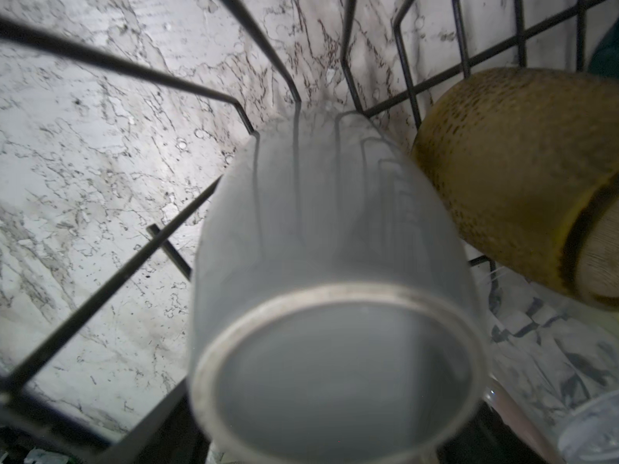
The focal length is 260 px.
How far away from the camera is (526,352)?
0.134 meters

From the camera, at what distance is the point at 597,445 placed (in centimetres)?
11.6

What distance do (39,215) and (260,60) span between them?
0.165 m

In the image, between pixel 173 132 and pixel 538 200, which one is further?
pixel 173 132

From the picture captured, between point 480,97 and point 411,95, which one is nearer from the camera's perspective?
point 480,97

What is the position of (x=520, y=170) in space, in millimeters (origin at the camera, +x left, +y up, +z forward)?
(-61, 17, 72)

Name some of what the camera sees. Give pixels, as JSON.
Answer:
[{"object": "grey mug", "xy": [322, 240]}]

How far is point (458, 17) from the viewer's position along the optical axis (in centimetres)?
10.9

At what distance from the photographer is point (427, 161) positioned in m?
0.112

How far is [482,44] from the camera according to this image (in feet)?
0.418

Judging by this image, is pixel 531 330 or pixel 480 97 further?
pixel 531 330

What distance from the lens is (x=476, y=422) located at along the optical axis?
0.064 meters

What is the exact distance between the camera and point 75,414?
270 millimetres

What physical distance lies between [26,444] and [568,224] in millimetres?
449

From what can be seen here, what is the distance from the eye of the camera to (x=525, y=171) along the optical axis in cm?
7.0

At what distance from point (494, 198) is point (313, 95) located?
101mm

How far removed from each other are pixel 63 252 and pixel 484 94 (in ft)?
0.836

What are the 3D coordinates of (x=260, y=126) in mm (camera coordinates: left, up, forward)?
(27, 56, 145)
